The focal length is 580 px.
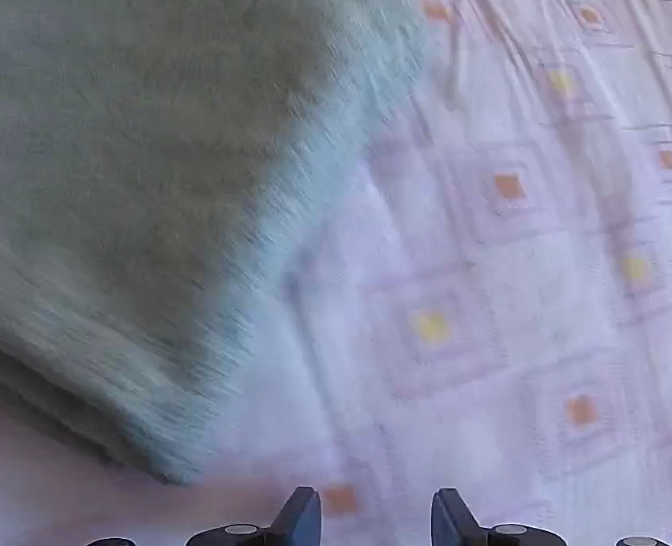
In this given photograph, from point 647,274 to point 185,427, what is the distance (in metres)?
0.185

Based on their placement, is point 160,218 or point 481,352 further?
point 481,352

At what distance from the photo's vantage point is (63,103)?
173 mm

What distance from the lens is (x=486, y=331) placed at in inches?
7.77

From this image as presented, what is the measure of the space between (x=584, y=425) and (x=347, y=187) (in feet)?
0.392

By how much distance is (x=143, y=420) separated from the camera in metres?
0.140

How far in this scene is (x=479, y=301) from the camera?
200 millimetres

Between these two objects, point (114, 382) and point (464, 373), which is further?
point (464, 373)

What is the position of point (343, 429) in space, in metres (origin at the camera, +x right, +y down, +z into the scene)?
(0.002, 0.048, 0.179)

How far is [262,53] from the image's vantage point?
0.584 ft

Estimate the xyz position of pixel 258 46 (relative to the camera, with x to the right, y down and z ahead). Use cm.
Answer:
(-2.5, -7.3, 17.9)

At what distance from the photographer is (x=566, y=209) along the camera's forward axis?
21.9 centimetres

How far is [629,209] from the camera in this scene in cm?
22.7

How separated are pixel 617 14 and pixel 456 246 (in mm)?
189

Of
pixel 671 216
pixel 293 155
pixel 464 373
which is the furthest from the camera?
pixel 671 216

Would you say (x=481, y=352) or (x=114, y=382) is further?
(x=481, y=352)

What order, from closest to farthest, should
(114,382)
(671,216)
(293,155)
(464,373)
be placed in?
(114,382) < (293,155) < (464,373) < (671,216)

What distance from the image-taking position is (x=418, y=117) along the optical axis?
0.722 ft

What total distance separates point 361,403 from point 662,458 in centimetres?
12.2

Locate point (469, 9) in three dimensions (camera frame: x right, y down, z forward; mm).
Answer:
(58, -124, 249)

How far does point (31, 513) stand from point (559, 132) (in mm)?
241

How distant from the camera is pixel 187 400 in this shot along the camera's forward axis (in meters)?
0.145

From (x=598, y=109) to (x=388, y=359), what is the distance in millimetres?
155
